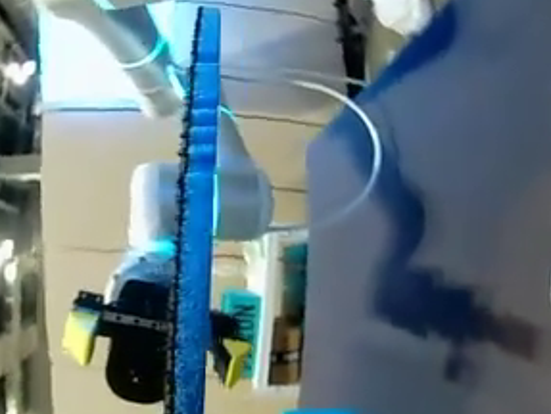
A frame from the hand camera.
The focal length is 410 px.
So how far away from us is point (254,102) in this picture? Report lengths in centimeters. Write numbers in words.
Two hundred thirty-two centimetres

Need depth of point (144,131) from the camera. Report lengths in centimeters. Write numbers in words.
Two hundred fifteen centimetres

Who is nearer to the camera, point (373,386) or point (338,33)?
Point (373,386)

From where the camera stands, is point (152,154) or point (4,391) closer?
Point (152,154)

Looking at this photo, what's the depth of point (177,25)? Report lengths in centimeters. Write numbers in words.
Two hundred twenty-seven centimetres

